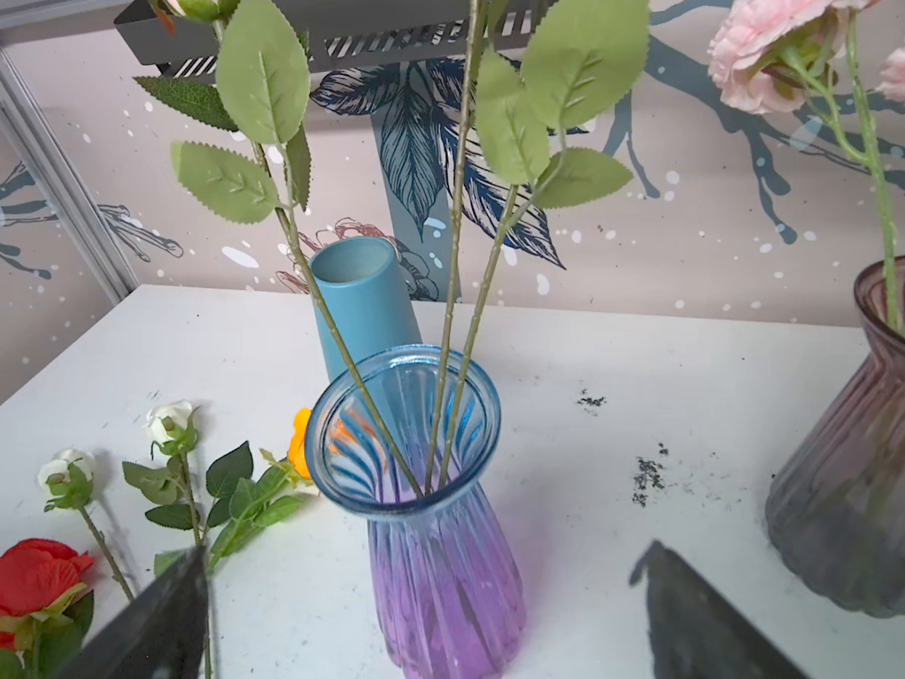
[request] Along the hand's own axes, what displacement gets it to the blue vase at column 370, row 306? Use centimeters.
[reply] left: 4 cm, down: 9 cm and forward: 26 cm
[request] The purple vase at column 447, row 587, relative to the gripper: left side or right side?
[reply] right
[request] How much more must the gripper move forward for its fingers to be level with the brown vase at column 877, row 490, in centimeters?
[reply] ~15 cm
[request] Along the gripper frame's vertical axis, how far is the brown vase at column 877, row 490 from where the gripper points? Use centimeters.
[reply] down: 14 cm
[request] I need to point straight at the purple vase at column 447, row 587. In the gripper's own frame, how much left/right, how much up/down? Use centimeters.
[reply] right: 1 cm and down: 17 cm
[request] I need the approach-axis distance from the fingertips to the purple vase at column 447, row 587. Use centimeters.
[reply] ~11 cm
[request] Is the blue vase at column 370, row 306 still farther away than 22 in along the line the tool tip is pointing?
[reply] no
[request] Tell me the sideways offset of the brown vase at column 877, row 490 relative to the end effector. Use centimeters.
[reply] right: 27 cm
